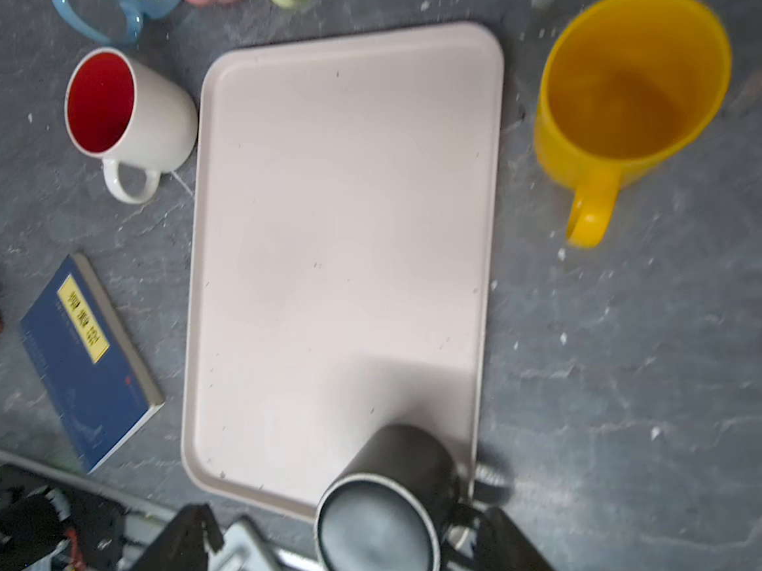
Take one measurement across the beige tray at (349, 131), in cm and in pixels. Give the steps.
Actual span ≈ 27.1 cm
Edge pixels: (192, 260), (487, 276)
Span in pixels = √((487 - 192)² + (276 - 260)²) = 295 px
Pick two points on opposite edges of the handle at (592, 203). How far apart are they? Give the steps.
Actual span ≈ 4.4 cm
Edge pixels: (581, 246), (603, 167)
Span in pixels = √((603 - 581)² + (246 - 167)²) = 82 px
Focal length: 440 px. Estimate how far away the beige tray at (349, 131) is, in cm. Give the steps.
Distance from the camera = focal length · actual span / span in pixels = 440 · 27.1 / 295 = 40.4 cm
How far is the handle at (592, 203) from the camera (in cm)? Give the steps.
Distance from the camera = focal length · actual span / span in pixels = 440 · 4.4 / 82 = 23.6 cm
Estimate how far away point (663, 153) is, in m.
0.22
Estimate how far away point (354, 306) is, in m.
0.37
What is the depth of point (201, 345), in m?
0.43
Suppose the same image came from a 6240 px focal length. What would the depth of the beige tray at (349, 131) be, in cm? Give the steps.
Distance from the camera = focal length · actual span / span in pixels = 6240 · 27.1 / 295 = 573.2 cm
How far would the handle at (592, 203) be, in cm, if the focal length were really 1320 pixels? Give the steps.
Distance from the camera = focal length · actual span / span in pixels = 1320 · 4.4 / 82 = 70.8 cm
